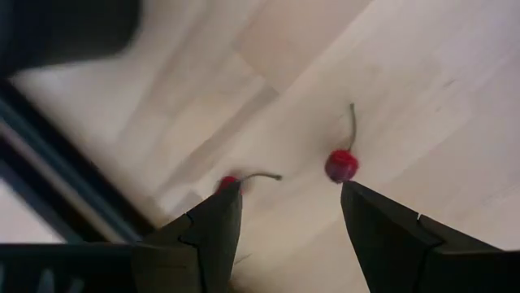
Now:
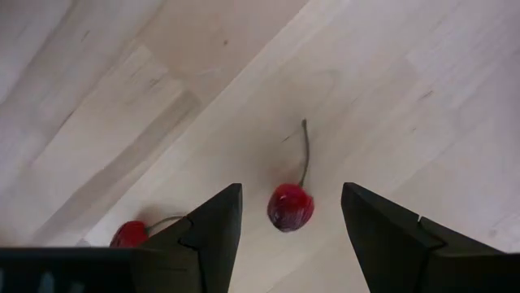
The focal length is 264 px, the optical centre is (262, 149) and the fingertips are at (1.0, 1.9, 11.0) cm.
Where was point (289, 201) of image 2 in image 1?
[340, 162]
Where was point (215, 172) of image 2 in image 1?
[284, 143]
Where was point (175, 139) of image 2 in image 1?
[256, 120]
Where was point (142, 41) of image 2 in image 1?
[237, 51]
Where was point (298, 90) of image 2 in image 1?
[348, 82]
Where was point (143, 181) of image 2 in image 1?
[234, 149]
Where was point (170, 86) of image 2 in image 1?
[255, 81]
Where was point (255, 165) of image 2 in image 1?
[314, 137]
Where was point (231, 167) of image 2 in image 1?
[296, 139]
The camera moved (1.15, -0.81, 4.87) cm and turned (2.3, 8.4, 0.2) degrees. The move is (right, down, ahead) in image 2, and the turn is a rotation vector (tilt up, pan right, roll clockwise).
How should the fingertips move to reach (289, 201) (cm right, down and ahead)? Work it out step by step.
Same point in image 1: (340, 162)
Lens distortion: small
With the camera's turn undone = (340, 162) rotated by (-2.3, -8.4, -0.2) degrees = (300, 172)
Parallax in y = 172 − 201 = -29 px
Pixels from centre = 172 − 149 = 23 px
Depth = (focal length × move down − pixels from centre × move ahead) / parallax = (264 × (-0.81) − 23 × 4.87) / (-29) = (-213.84 − 112.01) / (-29) = -325.85 / (-29) = 11.2 cm
Right of the camera = (x − centre x) × depth / focal length = (289 − 262) × 11.2 / 264 = 1.1 cm
Down from the camera = (y − centre y) × depth / focal length = (201 − 149) × 11.2 / 264 = 2.2 cm
From the fingertips = (right, down, depth) − fingertips = (1.1, 2.2, 11.2) − (1.0, 1.9, 11.0) = (0.1, 0.3, 0.2) cm
Would the fingertips close on that exact spot? yes
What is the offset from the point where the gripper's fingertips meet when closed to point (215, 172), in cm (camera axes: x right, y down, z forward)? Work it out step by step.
Same point in image 1: (284, 143)
Lens distortion: small
With the camera's turn undone = (284, 143) rotated by (-2.3, -8.4, -0.2) degrees = (245, 154)
Parallax in x = 245 − 215 = 30 px
Pixels from centre = 245 − 262 = -17 px
Depth = (focal length × move right − pixels from centre × move ahead) / parallax = (264 × 1.15 − (-17) × 4.87) / 30 = (303.6 − (-82.79)) / 30 = 386.39 / 30 = 12.9 cm
Right of the camera = (x − centre x) × depth / focal length = (215 − 262) × 12.9 / 264 = -2.3 cm
Down from the camera = (y − centre y) × depth / focal length = (172 − 149) × 12.9 / 264 = 1.1 cm
From the fingertips = (right, down, depth) − fingertips = (-2.3, 1.1, 12.9) − (1.0, 1.9, 11.0) = (-3.3, -0.8, 1.9) cm
Would the fingertips close on that exact spot? no
